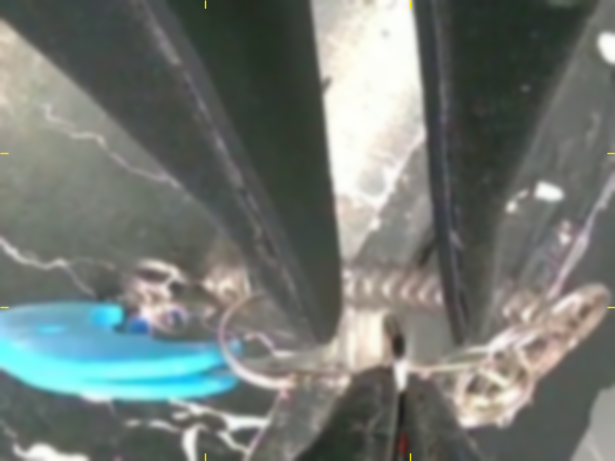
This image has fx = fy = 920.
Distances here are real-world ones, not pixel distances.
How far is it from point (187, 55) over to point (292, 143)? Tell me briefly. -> roughly 3.5 centimeters
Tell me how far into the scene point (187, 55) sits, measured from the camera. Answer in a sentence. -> It's roughly 9.2 centimeters from the lens.
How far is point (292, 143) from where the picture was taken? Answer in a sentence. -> The camera is 12.5 centimeters from point (292, 143).
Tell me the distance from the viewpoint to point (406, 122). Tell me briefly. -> Maybe 41.2 centimeters.
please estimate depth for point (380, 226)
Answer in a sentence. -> Point (380, 226) sits about 41.5 centimeters away.
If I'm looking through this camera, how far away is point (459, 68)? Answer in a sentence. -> The camera is 8.8 centimeters from point (459, 68).
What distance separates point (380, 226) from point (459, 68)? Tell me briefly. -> Estimated: 32.8 centimeters.
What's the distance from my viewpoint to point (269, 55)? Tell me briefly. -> Around 11.8 centimeters.
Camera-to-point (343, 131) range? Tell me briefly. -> 40.6 centimeters.
